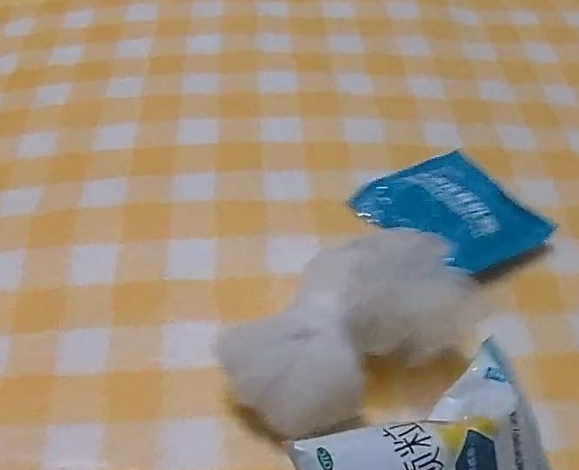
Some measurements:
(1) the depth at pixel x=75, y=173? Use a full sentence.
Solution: The photo places pixel x=75, y=173 at a depth of 28.3 centimetres.
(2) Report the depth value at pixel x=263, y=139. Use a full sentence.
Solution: Pixel x=263, y=139 appears at a camera distance of 30.1 centimetres.
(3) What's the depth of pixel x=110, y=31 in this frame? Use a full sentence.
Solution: In camera coordinates, pixel x=110, y=31 has a depth of 36.3 centimetres.
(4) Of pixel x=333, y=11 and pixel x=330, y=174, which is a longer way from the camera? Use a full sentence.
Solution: Given pixel x=333, y=11 and pixel x=330, y=174, the farther one from the lens is pixel x=333, y=11.
